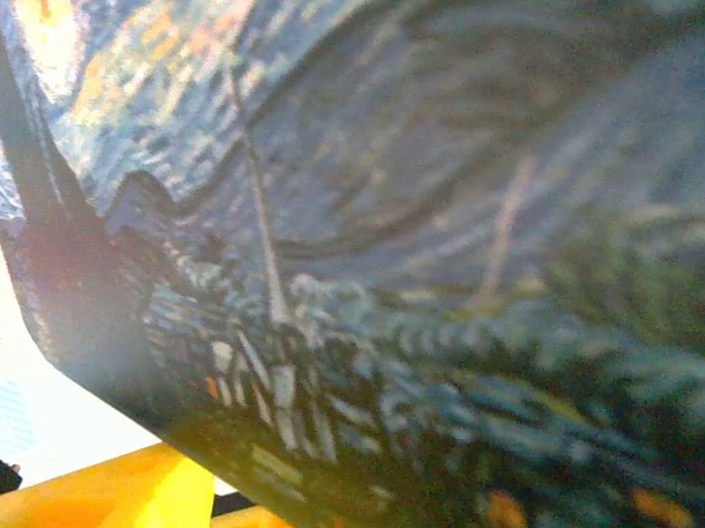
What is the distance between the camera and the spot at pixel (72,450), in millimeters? 471 mm
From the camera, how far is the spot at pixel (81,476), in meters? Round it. 0.07 m
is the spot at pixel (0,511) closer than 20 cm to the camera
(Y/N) Y
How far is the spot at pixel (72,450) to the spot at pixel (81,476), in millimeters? 470 mm
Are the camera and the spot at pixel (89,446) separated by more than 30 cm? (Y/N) Y
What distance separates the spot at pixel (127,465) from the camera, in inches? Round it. 3 in
